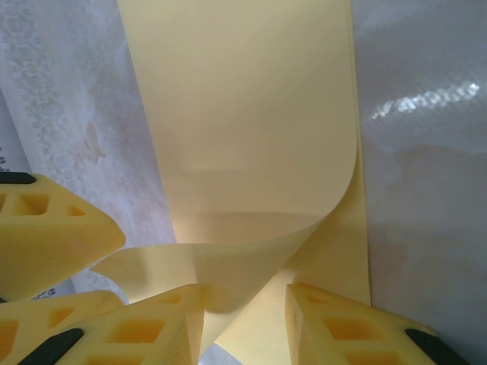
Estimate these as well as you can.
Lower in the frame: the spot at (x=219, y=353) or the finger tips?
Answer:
The spot at (x=219, y=353)
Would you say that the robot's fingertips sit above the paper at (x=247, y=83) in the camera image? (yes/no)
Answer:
No
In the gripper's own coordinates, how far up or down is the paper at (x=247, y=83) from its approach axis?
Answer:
6.2 cm up
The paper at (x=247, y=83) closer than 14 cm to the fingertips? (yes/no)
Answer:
Yes
